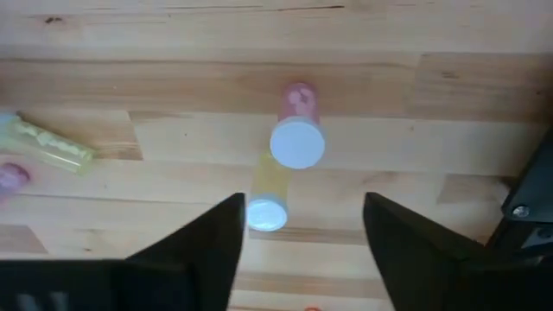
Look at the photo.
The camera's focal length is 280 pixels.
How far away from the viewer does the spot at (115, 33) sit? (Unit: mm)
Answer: Depth: 171 mm.
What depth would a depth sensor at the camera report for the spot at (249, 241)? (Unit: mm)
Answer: Close to 273 mm.
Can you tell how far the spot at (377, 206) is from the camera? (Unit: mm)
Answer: It's about 91 mm away.
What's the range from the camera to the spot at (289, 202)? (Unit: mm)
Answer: The depth is 242 mm.
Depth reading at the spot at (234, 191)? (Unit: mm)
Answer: Roughly 240 mm.
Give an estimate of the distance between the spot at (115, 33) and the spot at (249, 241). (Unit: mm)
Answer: Roughly 202 mm in a straight line.
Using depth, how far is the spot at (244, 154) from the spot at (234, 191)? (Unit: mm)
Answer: Looks like 40 mm.
